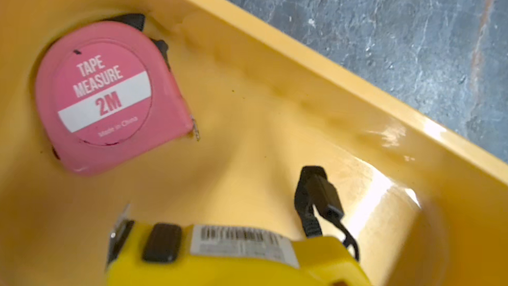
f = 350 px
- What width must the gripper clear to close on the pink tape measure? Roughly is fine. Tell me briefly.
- Approximately 0.06 m.
